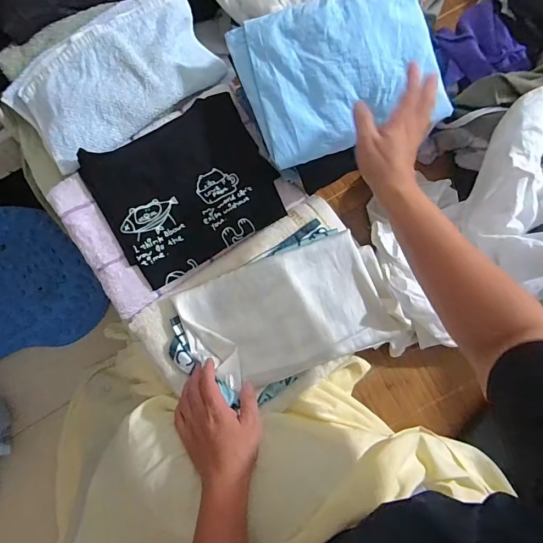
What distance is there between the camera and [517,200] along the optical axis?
1.728 ft

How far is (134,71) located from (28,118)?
19.2cm

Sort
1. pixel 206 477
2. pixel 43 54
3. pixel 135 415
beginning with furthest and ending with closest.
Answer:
pixel 43 54
pixel 135 415
pixel 206 477

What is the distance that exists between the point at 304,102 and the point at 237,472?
18.77 inches

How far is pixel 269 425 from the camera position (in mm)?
506

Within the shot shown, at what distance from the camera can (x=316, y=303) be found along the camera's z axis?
0.561 meters

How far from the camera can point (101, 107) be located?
56.2 centimetres

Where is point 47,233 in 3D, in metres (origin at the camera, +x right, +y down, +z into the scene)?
(-0.527, -0.090, 0.870)

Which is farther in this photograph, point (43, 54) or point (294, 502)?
point (43, 54)

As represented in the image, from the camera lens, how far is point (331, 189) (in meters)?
0.665

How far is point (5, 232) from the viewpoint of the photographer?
0.780m

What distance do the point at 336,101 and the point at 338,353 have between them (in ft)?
1.139

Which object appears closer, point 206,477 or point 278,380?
point 206,477

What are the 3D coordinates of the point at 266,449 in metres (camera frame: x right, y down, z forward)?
(-0.008, 0.222, 0.489)

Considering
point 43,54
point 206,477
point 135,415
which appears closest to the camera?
point 206,477

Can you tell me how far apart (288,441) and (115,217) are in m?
0.396

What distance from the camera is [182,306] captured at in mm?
537

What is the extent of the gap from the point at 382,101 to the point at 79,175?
44.9 cm

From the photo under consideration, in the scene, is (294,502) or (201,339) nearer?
(294,502)

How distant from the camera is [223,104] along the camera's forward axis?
58.4 cm

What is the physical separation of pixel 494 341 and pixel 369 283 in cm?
19.5

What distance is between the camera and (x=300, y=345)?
544mm

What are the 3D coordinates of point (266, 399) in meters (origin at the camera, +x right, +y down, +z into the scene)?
(-0.009, 0.171, 0.523)
